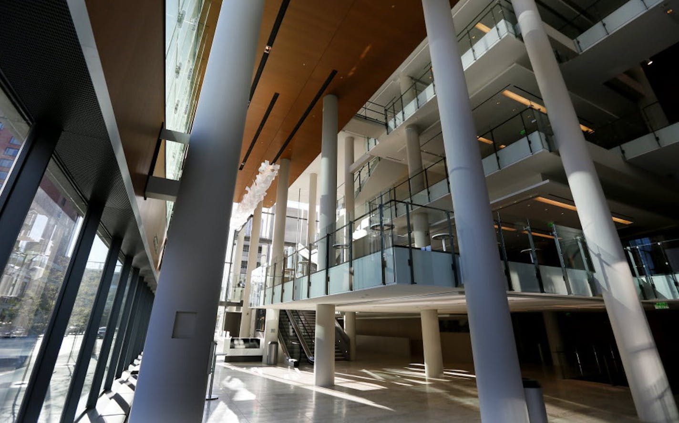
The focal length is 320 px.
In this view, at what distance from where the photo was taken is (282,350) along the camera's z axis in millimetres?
14445

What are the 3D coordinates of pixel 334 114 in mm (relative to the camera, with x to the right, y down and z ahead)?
(-199, -3521, 11695)

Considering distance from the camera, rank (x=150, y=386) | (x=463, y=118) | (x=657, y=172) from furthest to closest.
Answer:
(x=657, y=172) > (x=463, y=118) > (x=150, y=386)

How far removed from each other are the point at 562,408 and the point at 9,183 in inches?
352

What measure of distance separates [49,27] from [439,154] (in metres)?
15.2

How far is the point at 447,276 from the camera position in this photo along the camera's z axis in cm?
592

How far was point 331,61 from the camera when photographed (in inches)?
410

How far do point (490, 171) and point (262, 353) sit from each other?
40.2 ft

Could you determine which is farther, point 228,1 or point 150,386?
point 228,1

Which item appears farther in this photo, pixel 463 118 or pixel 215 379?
pixel 215 379

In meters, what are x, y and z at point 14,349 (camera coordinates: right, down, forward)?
(-2.80, 1.19, 2.78)

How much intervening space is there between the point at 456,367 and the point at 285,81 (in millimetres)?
12998

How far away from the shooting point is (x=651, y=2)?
8.81 meters

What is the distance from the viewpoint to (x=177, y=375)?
2473 millimetres

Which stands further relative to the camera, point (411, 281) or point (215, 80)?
point (411, 281)

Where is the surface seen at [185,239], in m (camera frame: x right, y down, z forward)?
(-1.34, 0.24, 2.81)

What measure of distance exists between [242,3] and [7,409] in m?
4.66

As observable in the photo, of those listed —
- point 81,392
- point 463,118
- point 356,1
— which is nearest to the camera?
point 81,392

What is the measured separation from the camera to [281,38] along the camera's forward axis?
9.57 metres

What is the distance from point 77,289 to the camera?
144 inches

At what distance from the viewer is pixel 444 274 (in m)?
5.90

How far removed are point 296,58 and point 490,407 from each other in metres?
10.2

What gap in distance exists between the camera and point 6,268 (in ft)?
7.31
